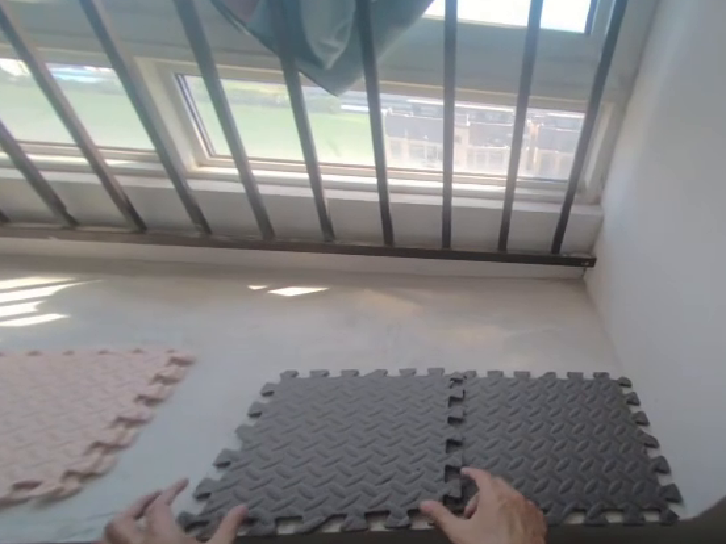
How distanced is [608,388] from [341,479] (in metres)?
0.433

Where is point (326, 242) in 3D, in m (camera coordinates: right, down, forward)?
(-0.068, -0.081, 0.989)

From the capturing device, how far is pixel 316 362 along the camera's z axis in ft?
2.480

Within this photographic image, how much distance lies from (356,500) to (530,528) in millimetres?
219

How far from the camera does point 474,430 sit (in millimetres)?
546

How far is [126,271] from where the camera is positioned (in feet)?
4.005

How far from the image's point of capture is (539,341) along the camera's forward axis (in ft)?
2.359

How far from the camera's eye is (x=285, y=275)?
1.105m

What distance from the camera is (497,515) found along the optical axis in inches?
14.11

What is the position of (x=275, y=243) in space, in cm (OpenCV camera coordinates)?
(-16.9, -7.6, 101.6)

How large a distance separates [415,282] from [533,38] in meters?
0.637

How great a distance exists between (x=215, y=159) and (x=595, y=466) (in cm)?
107.9

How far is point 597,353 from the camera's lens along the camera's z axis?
26.39 inches

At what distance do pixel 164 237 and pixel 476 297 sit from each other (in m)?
0.676

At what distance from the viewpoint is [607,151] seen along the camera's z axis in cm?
76.9

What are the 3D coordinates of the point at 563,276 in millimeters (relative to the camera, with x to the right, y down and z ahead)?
(483, 7, 932)

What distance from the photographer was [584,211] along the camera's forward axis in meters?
0.827
